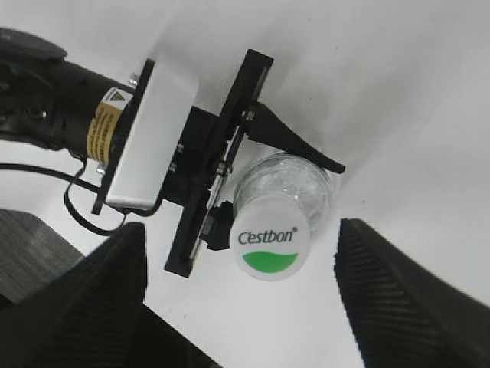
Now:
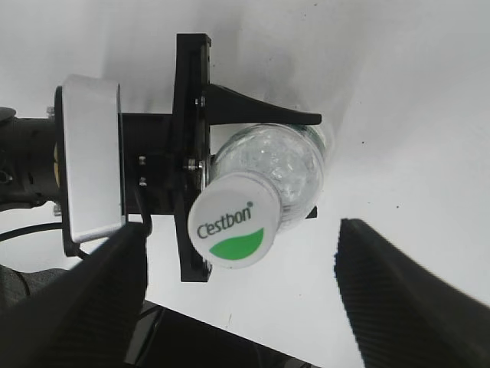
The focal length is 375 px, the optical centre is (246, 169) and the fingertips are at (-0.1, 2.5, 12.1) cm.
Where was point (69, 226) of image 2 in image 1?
[109, 187]
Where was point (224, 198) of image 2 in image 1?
[274, 216]
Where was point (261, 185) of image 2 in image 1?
[303, 215]
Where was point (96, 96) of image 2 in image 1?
[179, 84]
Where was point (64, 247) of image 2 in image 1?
[94, 204]
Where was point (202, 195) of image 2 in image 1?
[254, 207]
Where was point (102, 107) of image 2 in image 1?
[181, 95]
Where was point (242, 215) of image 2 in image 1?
[284, 236]
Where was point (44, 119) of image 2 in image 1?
[96, 76]
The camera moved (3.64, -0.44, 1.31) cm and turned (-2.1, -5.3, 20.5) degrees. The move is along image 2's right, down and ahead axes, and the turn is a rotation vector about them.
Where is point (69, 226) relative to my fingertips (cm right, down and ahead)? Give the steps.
In image 1: (109, 187)
Lens distortion: small
Corrected for the turn = (109, 187) rotated by (2.1, 5.3, -20.5) degrees = (159, 213)
Disparity in x = 159 - 69 = 90 px
Pixels from centre = 159 - 246 = -87 px
Depth = (focal length · move right - pixels from centre · move ahead) / disparity = (375 · 3.64 - (-87) · 1.31) / 90 = (1365 - (-113.97)) / 90 = 1478.97 / 90 = 16.4 cm
Right of the camera = (x - centre x) · depth / focal length = (69 - 246) · 16.4 / 375 = -7.7 cm
Down from the camera = (y - centre y) · depth / focal length = (226 - 169) · 16.4 / 375 = 2.5 cm
Offset = (right, down, depth) - fingertips = (-7.7, 2.5, 16.4) - (-0.1, 2.5, 12.1) = (-7.6, 0.0, 4.3) cm
Between the fingers? no
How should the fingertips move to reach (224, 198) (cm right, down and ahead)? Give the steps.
In image 1: (274, 216)
Lens distortion: small
Corrected for the turn = (274, 216) rotated by (2.1, 5.3, -20.5) degrees = (321, 184)
Disparity in x = 321 - 224 = 97 px
Pixels from centre = 321 - 246 = 75 px
Depth = (focal length · move right - pixels from centre · move ahead) / disparity = (375 · 3.64 - 75 · 1.31) / 97 = (1365 - 98.25) / 97 = 1266.75 / 97 = 13.1 cm
Right of the camera = (x - centre x) · depth / focal length = (224 - 246) · 13.1 / 375 = -0.8 cm
Down from the camera = (y - centre y) · depth / focal length = (198 - 169) · 13.1 / 375 = 1.0 cm
Offset = (right, down, depth) - fingertips = (-0.8, 1.0, 13.1) - (-0.1, 2.5, 12.1) = (-0.7, -1.5, 1.0) cm
Between the fingers? maybe
